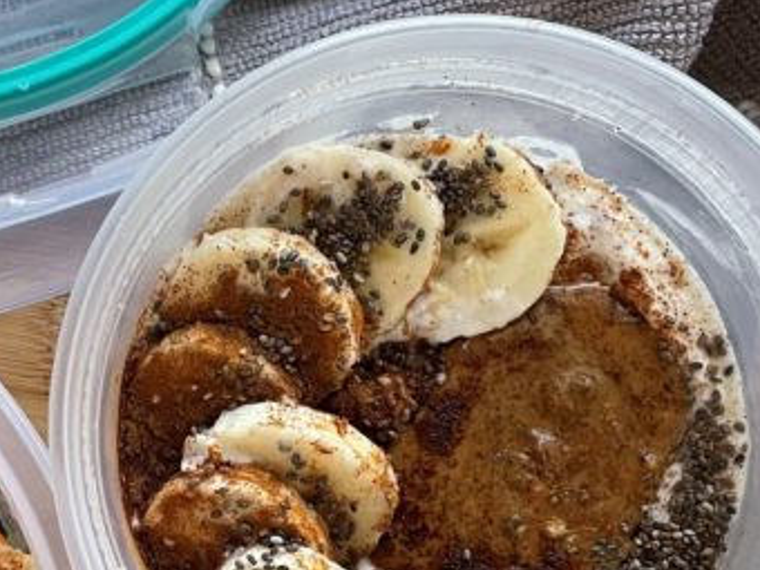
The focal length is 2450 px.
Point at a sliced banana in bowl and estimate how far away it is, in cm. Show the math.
Location: (349, 220)
Endpoints: (260, 171), (434, 267)
Span in pixels = sqrt((434 - 260)**2 + (267 - 171)**2) = 199 px
True span ~ 3.3 cm
Distance from the camera = focal length * true span / span in pixels = 2450 * 3.3 / 199 = 40.6 cm
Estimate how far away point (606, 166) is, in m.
0.42
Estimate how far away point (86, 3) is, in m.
0.43
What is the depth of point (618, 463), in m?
0.41
